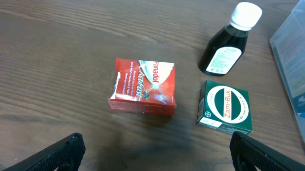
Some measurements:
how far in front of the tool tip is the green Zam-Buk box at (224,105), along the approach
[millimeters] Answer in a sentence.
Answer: Measured along the approach axis, the fingertips are short of the green Zam-Buk box at (224,105) by 99 millimeters.
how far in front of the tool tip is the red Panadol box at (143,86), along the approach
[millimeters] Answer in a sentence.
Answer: Measured along the approach axis, the fingertips are short of the red Panadol box at (143,86) by 106 millimeters.
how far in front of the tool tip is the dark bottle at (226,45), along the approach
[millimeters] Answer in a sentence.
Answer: Measured along the approach axis, the fingertips are short of the dark bottle at (226,45) by 141 millimeters.
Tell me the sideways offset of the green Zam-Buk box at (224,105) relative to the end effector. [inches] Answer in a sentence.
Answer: The left/right displacement of the green Zam-Buk box at (224,105) relative to the tool tip is 3.7 inches to the right.
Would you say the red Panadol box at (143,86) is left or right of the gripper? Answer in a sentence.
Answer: To center on the red Panadol box at (143,86), the arm must translate left.
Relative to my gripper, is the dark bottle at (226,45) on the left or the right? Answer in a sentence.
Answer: Aligning the TCP with the dark bottle at (226,45) requires a shift to the right.
